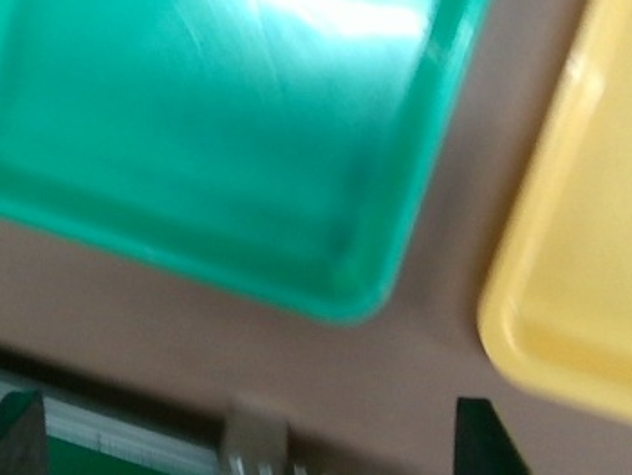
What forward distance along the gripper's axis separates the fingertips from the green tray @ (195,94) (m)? Roughly 0.215m.
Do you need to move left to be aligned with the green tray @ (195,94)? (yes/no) yes
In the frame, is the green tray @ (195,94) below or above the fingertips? Above.
